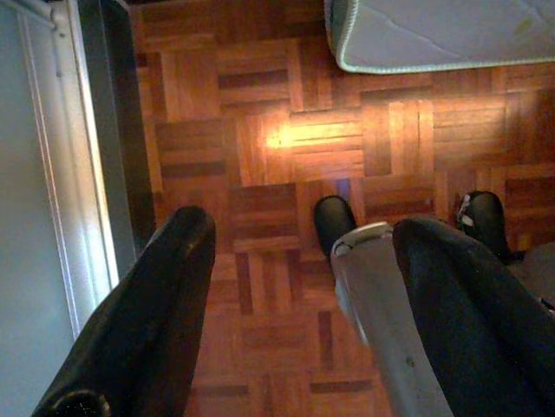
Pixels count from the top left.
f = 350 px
What's the distance to the spot at <62, 285> from the camera position? Answer in cm. Reply in plain English. Answer: Looks like 52.1 cm.
does the spot at <318, 96> exceed 30 cm in distance from the camera Answer: yep
Of the spot at <67, 291> and the spot at <471, 265>, which is a longer way from the camera? Reply in plain English. Answer: Farther: the spot at <67, 291>
depth of the spot at <223, 71>
Answer in cm. Reply in plain English. Answer: About 62.4 cm.
For the spot at <159, 338> and the spot at <309, 165>, whose distance to the camera is larger? Reply in plain English. Answer: My answer is the spot at <309, 165>.
Using depth, how far is the spot at <471, 265> from the spot at <223, 71>? Answer in cm. Reply in plain English. Answer: Looks like 62.3 cm.
